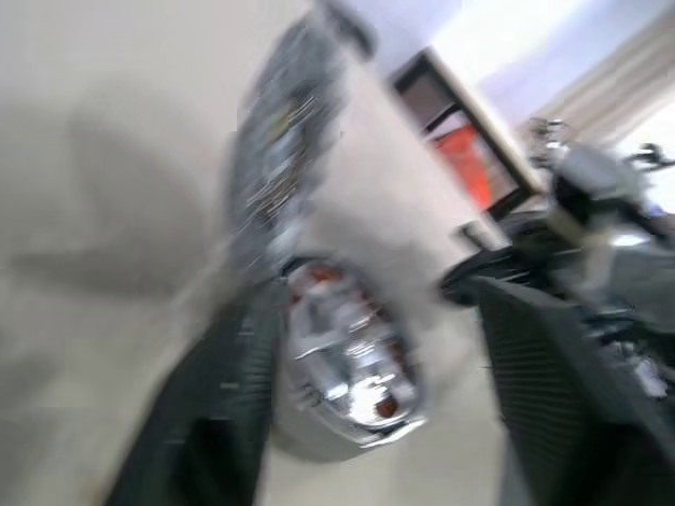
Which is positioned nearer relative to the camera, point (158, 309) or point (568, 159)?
point (158, 309)

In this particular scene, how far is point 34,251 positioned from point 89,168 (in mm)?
51

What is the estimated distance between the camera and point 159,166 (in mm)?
211

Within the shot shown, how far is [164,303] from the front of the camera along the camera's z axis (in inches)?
6.70

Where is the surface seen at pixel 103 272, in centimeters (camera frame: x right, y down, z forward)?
(-8.7, 0.7, 15.9)

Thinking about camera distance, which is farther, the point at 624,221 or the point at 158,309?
the point at 624,221

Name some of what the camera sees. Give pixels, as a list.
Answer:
- motor housing (351, 360)
- lid (279, 165)

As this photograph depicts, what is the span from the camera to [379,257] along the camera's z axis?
34.4 cm

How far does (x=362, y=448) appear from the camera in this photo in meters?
0.172

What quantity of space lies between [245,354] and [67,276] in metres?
0.109

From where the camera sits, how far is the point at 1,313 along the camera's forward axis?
0.414 ft

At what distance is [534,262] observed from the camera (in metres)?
0.264

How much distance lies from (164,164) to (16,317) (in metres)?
0.107

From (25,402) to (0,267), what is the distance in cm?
4.4

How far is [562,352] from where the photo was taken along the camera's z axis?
6.8 cm

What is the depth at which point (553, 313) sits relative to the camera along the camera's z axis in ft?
0.250

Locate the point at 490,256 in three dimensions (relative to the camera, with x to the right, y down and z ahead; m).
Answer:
(0.102, 0.002, 0.282)
